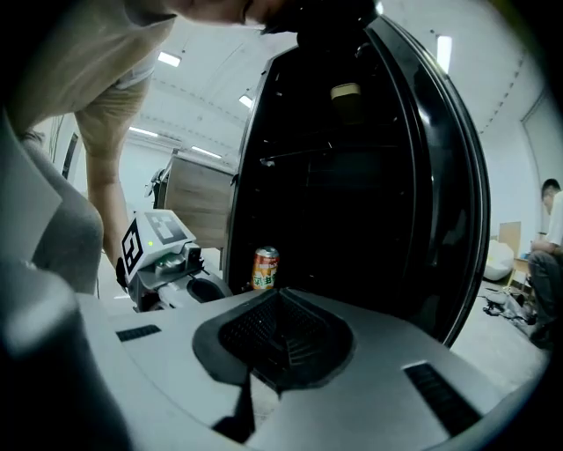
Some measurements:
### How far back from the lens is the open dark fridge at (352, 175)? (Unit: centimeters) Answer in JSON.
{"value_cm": 43.1}

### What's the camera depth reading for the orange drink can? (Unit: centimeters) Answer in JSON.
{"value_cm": 31.9}

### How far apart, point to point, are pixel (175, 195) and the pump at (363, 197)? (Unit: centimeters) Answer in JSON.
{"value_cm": null}

